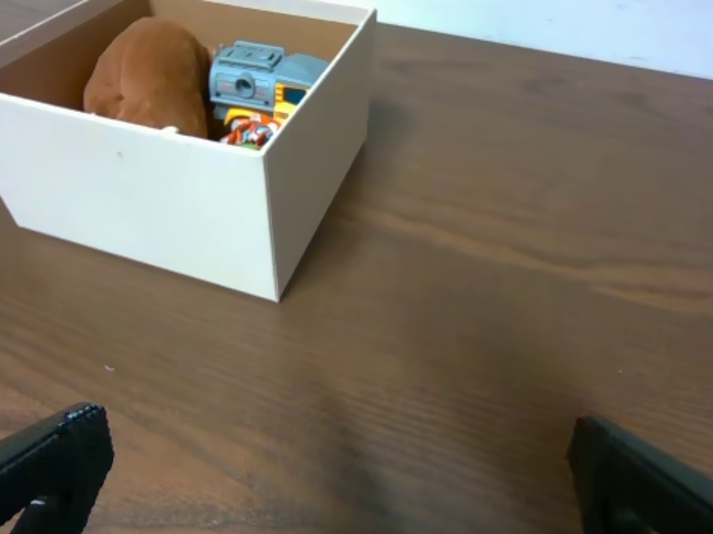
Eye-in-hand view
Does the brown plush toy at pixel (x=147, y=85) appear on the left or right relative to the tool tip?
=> Confirmed: left.
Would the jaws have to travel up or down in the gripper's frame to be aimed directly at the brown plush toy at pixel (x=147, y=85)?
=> Shift up.
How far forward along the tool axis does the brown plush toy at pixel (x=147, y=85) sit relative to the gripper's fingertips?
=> I'd say 25.8 cm.
